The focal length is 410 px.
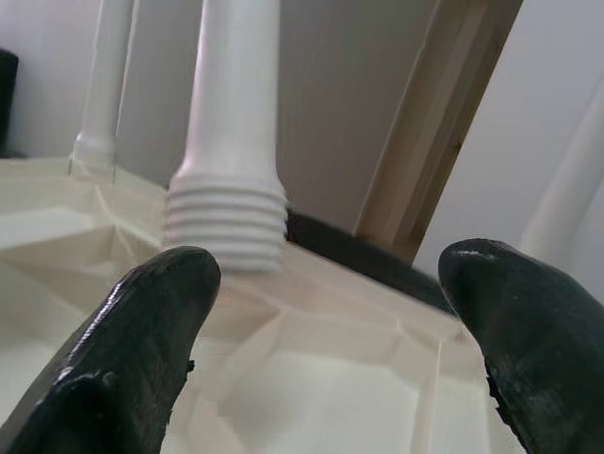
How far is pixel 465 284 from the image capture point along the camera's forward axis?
9.0 cm

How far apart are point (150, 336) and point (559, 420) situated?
0.222ft

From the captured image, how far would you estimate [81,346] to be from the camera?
2.51 inches

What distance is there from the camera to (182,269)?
8.4 cm

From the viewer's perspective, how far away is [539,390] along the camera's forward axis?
2.69 inches

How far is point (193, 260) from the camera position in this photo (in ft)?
0.295

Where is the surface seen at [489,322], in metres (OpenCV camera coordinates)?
(0.037, 0.019, 0.080)

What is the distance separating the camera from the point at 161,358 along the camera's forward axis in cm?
7.0

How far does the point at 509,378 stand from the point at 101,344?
2.78 inches

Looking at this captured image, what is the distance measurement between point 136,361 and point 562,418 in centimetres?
6.8

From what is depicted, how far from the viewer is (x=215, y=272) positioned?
0.100 meters

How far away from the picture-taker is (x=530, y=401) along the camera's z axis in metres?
0.070

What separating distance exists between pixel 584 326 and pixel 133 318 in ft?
0.239

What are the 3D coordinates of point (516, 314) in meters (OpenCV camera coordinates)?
(0.038, 0.016, 0.072)

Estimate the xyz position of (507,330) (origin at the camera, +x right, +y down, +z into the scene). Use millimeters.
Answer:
(38, 19, 74)

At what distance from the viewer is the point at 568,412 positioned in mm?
64
